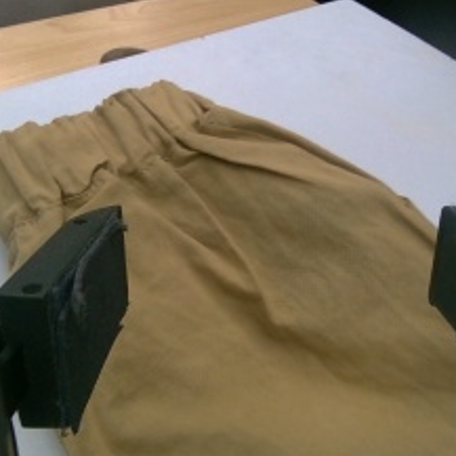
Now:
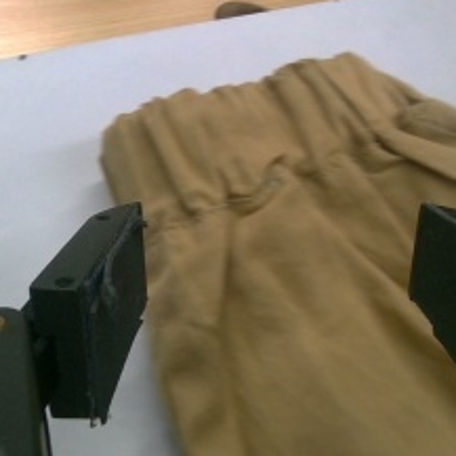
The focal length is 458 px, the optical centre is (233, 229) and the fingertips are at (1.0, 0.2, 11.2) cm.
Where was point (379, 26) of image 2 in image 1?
[239, 54]
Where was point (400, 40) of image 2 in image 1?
[257, 64]
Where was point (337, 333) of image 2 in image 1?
[161, 289]
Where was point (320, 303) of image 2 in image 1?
[143, 267]
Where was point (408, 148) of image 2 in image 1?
[200, 144]
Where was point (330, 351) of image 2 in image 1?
[158, 304]
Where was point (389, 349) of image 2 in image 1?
[207, 298]
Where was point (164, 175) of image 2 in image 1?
[13, 187]
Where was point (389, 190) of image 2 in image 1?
[194, 177]
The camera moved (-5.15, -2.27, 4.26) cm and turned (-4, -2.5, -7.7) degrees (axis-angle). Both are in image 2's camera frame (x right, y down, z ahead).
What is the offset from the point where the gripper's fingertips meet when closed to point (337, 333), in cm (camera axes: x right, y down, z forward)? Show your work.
Same point in image 1: (161, 289)
Lens distortion: small
With the camera's turn undone = (161, 289) rotated by (4, 2.5, 7.7) degrees = (177, 248)
Parallax in x = 177 − 337 = -160 px
Pixels from centre = 177 − 233 = -56 px
Depth = (focal length × move right − pixels from centre × move ahead) ÷ parallax = (458 × (-5.15) − (-56) × 4.26) ÷ (-160) = (-2358.7 − (-238.56)) ÷ (-160) = -2120.14 ÷ (-160) = 13.3 cm
Right of the camera = (x − centre x) × depth ÷ focal length = (337 − 233) × 13.3 ÷ 458 = 3.0 cm
Down from the camera = (y − centre y) × depth ÷ focal length = (333 − 229) × 13.3 ÷ 458 = 3.0 cm
From the fingertips = (right, down, depth) − fingertips = (3.0, 3.0, 13.3) − (1.0, 0.2, 11.2) = (2.0, 2.8, 2.1) cm
Between the fingers? no
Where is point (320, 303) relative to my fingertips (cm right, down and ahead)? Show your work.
Same point in image 1: (143, 267)
Lens distortion: small
With the camera's turn undone = (143, 267) rotated by (4, 2.5, 7.7) degrees = (162, 224)
Parallax in x = 162 − 320 = -158 px
Pixels from centre = 162 − 233 = -71 px
Depth = (focal length × move right − pixels from centre × move ahead) ÷ parallax = (458 × (-5.15) − (-71) × 4.26) ÷ (-158) = (-2358.7 − (-302.46)) ÷ (-158) = -2056.24 ÷ (-158) = 13.0 cm
Right of the camera = (x − centre x) × depth ÷ focal length = (320 − 233) × 13.0 ÷ 458 = 2.5 cm
Down from the camera = (y − centre y) × depth ÷ focal length = (303 − 229) × 13.0 ÷ 458 = 2.1 cm
From the fingertips = (right, down, depth) − fingertips = (2.5, 2.1, 13.0) − (1.0, 0.2, 11.2) = (1.5, 1.9, 1.8) cm
Between the fingers? no
